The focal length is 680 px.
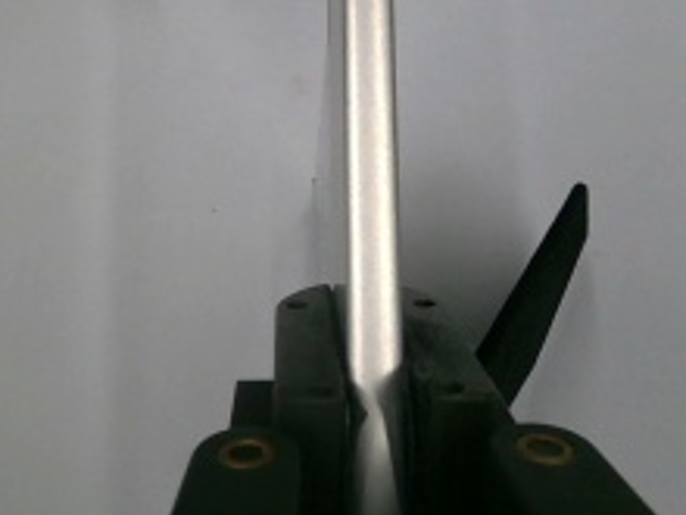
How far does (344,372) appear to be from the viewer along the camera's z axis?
84 millimetres

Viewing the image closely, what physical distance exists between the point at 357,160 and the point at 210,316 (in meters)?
0.16

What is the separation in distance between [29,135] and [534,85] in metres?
0.18

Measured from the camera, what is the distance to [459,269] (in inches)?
9.49

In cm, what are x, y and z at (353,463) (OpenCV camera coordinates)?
(0.1, 2.4, 7.9)

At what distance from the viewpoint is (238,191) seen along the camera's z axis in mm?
243

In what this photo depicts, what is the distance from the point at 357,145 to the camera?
8.8cm

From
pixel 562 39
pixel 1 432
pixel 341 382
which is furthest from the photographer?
pixel 562 39

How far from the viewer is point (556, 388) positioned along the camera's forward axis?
0.769ft

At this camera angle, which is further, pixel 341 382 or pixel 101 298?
pixel 101 298

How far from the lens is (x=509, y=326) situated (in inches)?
9.06

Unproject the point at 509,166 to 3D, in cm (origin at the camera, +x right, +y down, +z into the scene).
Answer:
(5.9, -3.2, 24.8)

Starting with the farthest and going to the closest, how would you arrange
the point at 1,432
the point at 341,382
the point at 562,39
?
1. the point at 562,39
2. the point at 1,432
3. the point at 341,382

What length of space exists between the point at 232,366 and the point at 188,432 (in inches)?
1.07

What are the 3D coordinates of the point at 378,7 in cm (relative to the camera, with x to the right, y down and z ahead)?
(0.4, -3.3, 9.1)

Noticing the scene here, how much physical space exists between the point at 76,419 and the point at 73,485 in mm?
23

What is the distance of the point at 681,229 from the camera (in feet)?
0.81

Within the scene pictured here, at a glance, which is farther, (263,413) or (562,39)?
(562,39)

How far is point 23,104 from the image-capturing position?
0.25 m

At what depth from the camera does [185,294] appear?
0.778 ft

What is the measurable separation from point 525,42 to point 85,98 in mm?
162

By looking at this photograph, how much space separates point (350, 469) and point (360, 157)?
39 millimetres

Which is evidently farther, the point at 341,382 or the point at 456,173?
the point at 456,173
